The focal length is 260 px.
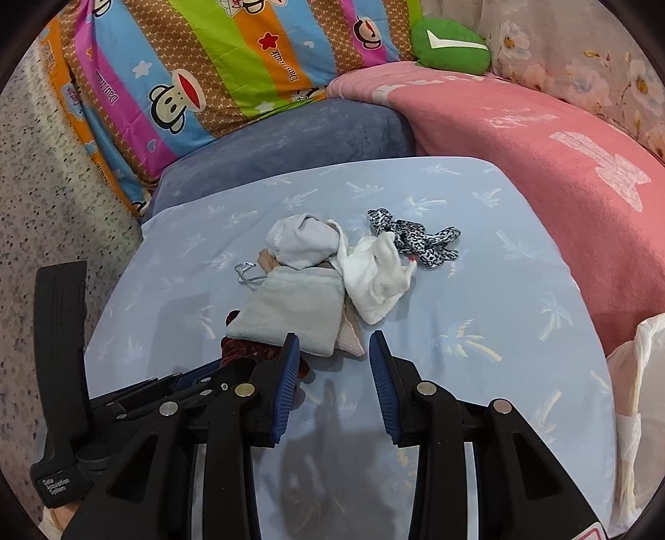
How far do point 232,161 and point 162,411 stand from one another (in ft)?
1.96

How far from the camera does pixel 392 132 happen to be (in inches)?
23.38

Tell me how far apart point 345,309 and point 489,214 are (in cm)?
20.6

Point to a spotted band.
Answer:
(420, 241)

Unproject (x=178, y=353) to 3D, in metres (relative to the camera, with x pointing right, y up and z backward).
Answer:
(-0.163, -0.077, -0.227)

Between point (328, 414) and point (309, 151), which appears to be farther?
point (309, 151)

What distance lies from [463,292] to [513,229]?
0.12 metres

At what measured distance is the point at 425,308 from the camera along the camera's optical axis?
203 mm

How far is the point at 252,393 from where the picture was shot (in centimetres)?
7.6

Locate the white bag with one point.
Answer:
(636, 374)

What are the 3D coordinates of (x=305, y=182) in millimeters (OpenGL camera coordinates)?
(-44, 147, -371)

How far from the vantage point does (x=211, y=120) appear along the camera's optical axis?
0.67 metres

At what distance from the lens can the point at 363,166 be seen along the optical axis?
368 mm

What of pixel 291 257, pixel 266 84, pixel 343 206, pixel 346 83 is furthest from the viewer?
pixel 346 83

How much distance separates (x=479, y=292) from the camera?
198 millimetres

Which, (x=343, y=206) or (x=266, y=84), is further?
(x=266, y=84)

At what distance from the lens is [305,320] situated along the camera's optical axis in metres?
0.18

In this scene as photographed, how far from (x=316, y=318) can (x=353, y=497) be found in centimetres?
13.0

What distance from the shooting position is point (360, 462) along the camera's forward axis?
13.9 cm
